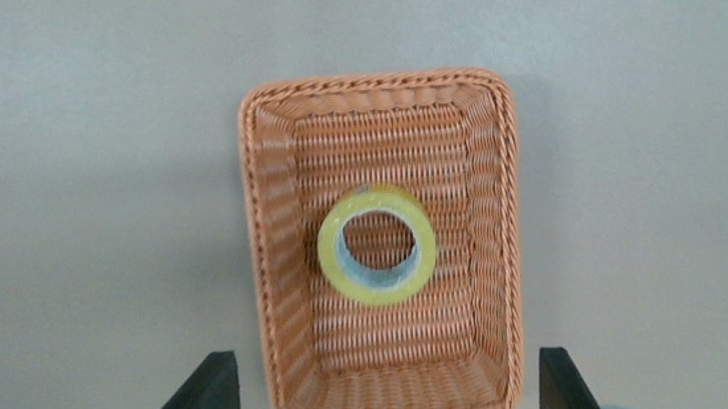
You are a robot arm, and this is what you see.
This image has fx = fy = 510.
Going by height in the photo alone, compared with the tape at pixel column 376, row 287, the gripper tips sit lower.
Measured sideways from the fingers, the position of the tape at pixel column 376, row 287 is 30 millimeters to the left.
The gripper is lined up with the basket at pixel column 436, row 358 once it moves 29 millimeters to the right and 183 millimeters down.
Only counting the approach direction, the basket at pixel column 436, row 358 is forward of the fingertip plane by 364 millimeters.
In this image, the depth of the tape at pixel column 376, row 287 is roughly 491 millimeters.
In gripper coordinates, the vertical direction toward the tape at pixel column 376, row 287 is down.
